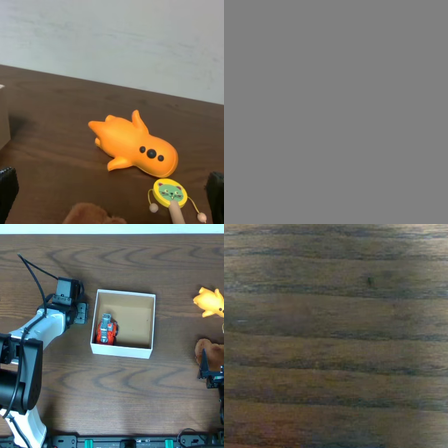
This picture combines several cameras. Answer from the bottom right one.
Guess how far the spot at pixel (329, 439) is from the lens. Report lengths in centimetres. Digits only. 10.8
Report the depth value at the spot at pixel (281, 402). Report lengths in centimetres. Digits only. 10.7
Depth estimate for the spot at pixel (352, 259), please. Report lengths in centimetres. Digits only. 11.4
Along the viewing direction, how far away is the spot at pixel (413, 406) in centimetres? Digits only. 11.1
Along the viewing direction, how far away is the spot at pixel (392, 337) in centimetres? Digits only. 11.3
